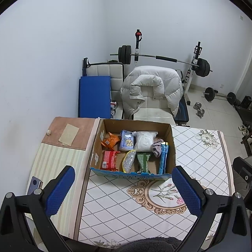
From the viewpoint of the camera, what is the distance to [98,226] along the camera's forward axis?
0.353 metres

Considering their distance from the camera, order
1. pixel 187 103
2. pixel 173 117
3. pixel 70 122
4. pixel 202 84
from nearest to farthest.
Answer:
pixel 70 122 → pixel 173 117 → pixel 187 103 → pixel 202 84

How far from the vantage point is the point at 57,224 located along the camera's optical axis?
33.3 centimetres

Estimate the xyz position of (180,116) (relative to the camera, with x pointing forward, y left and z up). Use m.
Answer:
(1.551, -0.768, 0.138)

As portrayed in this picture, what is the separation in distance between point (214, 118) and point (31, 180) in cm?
246.9

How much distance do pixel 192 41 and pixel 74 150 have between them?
229.8 centimetres

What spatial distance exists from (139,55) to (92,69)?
3.142ft

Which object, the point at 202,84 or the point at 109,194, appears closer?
the point at 109,194

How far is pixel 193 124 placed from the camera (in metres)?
1.599

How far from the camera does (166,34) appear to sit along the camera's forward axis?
144.2 cm

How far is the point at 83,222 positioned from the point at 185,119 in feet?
5.372

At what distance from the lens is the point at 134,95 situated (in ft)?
3.335

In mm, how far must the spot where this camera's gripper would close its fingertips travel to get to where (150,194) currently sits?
423

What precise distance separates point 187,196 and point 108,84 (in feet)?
3.561

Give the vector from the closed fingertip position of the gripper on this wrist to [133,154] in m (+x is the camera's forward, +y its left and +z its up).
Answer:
(0.388, -0.037, -0.084)

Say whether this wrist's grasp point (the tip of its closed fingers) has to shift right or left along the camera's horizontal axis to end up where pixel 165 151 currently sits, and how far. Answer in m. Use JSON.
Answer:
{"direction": "right", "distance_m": 0.179}

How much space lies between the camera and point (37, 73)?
47.9cm

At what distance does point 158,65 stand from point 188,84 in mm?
651

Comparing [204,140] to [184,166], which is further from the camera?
[204,140]

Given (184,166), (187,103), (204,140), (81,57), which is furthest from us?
(187,103)

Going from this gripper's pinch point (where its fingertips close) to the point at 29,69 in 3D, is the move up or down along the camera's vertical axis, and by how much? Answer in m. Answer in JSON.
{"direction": "up", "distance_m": 0.345}

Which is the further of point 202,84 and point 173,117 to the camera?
point 202,84

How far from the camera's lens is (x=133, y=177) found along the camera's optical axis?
17.83 inches

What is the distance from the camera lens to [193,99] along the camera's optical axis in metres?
1.966

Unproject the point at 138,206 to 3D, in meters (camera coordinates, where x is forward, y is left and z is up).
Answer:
(0.415, -0.058, -0.338)

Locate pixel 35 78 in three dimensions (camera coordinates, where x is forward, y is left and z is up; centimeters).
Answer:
(47.9, 49.6, 27.5)

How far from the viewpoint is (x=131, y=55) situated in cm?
157.6
